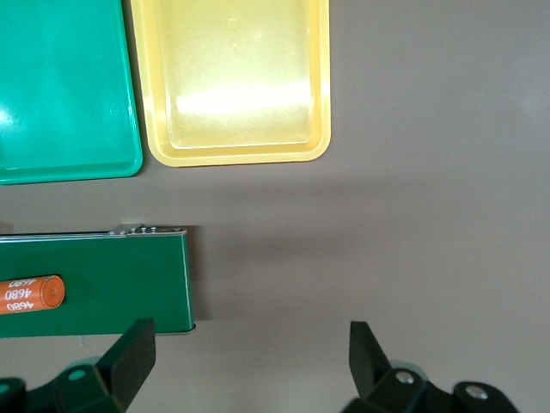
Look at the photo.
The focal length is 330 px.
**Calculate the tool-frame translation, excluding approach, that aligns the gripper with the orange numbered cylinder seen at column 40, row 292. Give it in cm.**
It's 30.7 centimeters to the left and 8.8 centimeters down.

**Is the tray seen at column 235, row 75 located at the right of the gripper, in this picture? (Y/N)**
N

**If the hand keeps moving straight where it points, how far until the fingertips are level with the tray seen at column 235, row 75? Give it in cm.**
35.1 centimeters or so.

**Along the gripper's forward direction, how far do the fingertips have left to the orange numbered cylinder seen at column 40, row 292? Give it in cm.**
About 27.7 centimeters, forward only.

